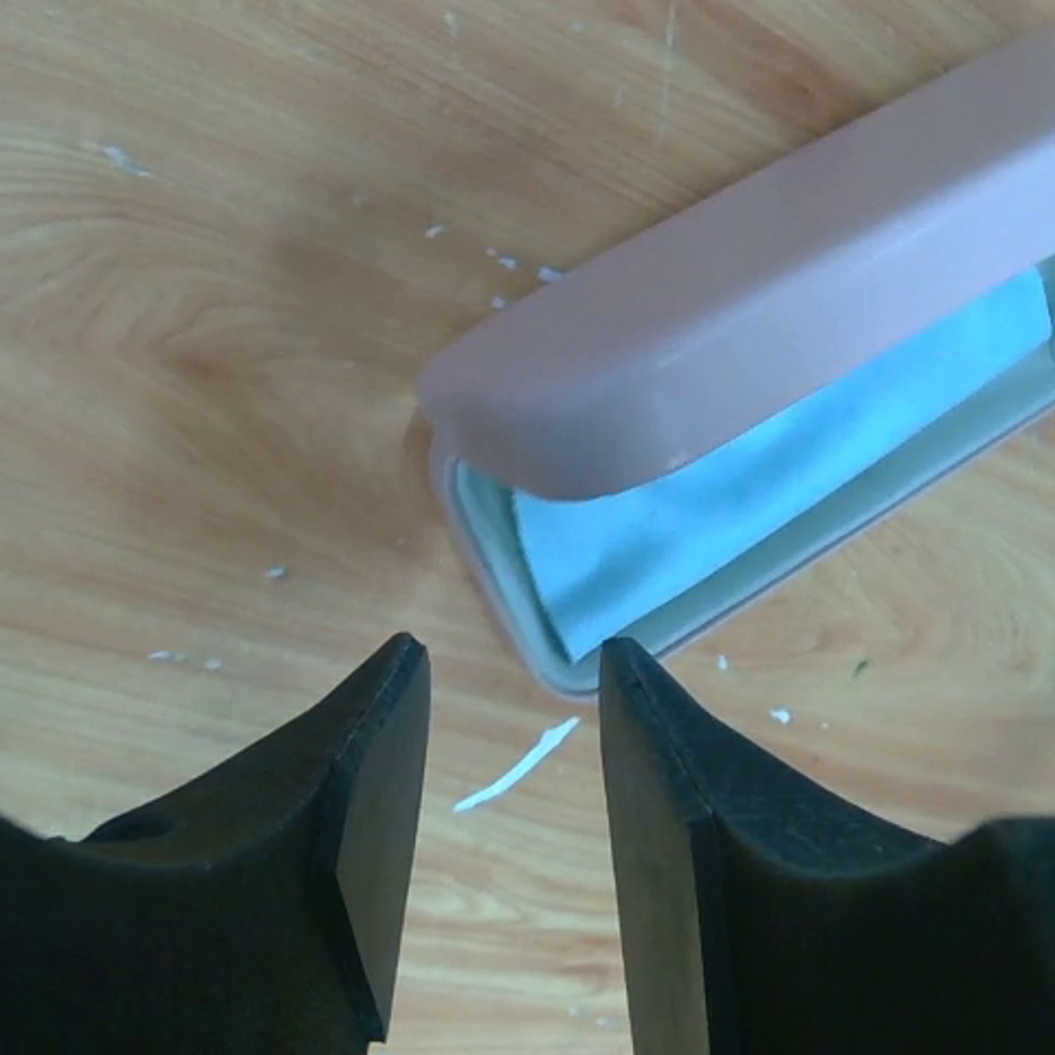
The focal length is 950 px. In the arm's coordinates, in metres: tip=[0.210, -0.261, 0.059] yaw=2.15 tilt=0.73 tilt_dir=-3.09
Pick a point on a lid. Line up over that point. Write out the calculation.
Lid: pixel (845, 247)
Going straight down, the gripper lands at: (416, 571)
Offset right in the image ≈ 0.025 m
Offset up in the image ≈ 0.062 m
Image right, in the arm's axes = (cos(yaw), sin(yaw)) = (cos(2.15), sin(2.15)) = (-0.547, 0.837)
Image up, in the arm's axes = (-sin(yaw), cos(yaw)) = (-0.837, -0.547)
Move = offset right * image right + offset up * image up = 0.025 * (-0.547, 0.837) + 0.062 * (-0.837, -0.547) = (-0.066, -0.013) m
Goal = tip + move = (0.210, -0.261) + (-0.066, -0.013) = (0.144, -0.274) m
Length of the move = sqrt((-0.066)^2 + (-0.013)^2) = 0.067 m
Lined up before moving (within 0.02 m)? 0.067 >= 0.02, so no
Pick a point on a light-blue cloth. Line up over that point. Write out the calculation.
Light-blue cloth: pixel (625, 550)
Going straight down, the gripper lands at: (416, 571)
Offset right in the image ≈ 0.044 m
Offset up in the image ≈ 0.002 m
Image right, in the arm's axes = (cos(yaw), sin(yaw)) = (cos(2.15), sin(2.15)) = (-0.547, 0.837)
Image up, in the arm's axes = (-sin(yaw), cos(yaw)) = (-0.837, -0.547)
Move = offset right * image right + offset up * image up = 0.044 * (-0.547, 0.837) + 0.002 * (-0.837, -0.547) = (-0.026, 0.036) m
Goal = tip + move = (0.210, -0.261) + (-0.026, 0.036) = (0.184, -0.225) m
Length of the move = sqrt((-0.026)^2 + 0.036^2) = 0.044 m
Lined up before moving (within 0.02 m)? 0.044 >= 0.02, so no
